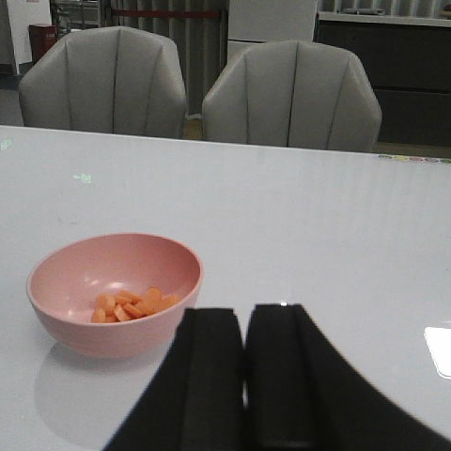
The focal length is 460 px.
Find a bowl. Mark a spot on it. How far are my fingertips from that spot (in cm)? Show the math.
Where the fingertips would meet: pixel (245, 341), depth ≈ 11.7 cm
Bowl: pixel (132, 262), depth ≈ 42.5 cm
Ahead = object depth - fingertip depth = 42.5 - 11.7 = 30.8 cm
Right of the fingertips ≈ -9.5 cm
Down from the fingertips ≈ 1.2 cm
Distance = √(ahead² + right² + down²) = √(30.8² + (-9.5)² + 1.2²) = 32.3 cm
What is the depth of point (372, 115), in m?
1.18
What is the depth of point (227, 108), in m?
1.25
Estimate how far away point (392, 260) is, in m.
0.52
